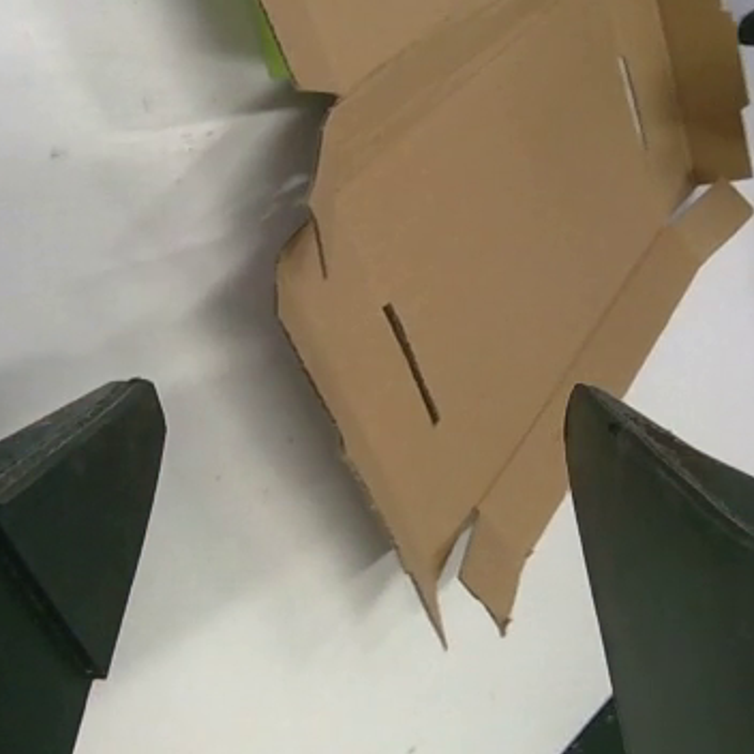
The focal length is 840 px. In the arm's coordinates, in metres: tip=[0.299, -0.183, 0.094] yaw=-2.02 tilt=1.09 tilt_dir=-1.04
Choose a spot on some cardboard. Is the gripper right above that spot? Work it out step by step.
Cardboard: pixel (521, 39)
Where the gripper would land: (110, 352)
Offset right in the image ≈ 0.169 m
Offset up in the image ≈ 0.109 m
Image right, in the arm's axes = (cos(yaw), sin(yaw)) = (cos(-2.02), sin(-2.02)) = (-0.434, -0.901)
Image up, in the arm's axes = (-sin(yaw), cos(yaw)) = (0.901, -0.434)
Move = offset right × image right + offset up × image up = 0.169 × (-0.434, -0.901) + 0.109 × (0.901, -0.434) = (0.025, -0.200) m
New position = tip + move = (0.299, -0.183) + (0.025, -0.200) = (0.324, -0.383) m
Length of the move = √(0.025² + (-0.200)²) = 0.202 m
Lined up (within 0.02 m)? 0.202 ≥ 0.02, so no
